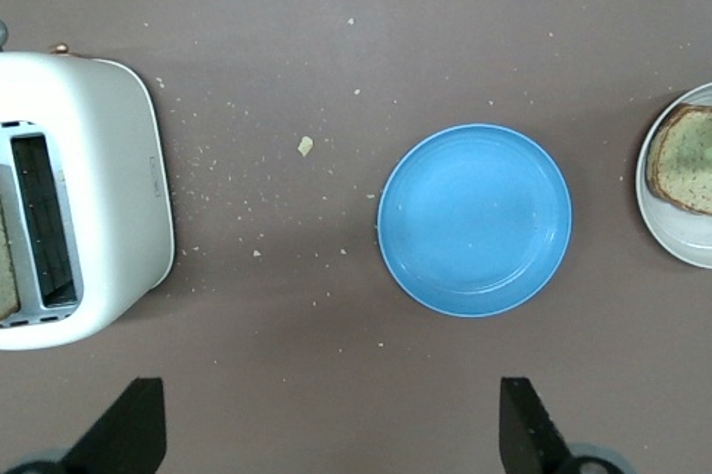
Edge to edge, the blue plate spans 20.0 cm.
From the look of it, the toaster is 40.9 cm from the camera.
A straight line from the toaster at <63, 122> to the blue plate at <474, 207> would be 38.6 cm long.
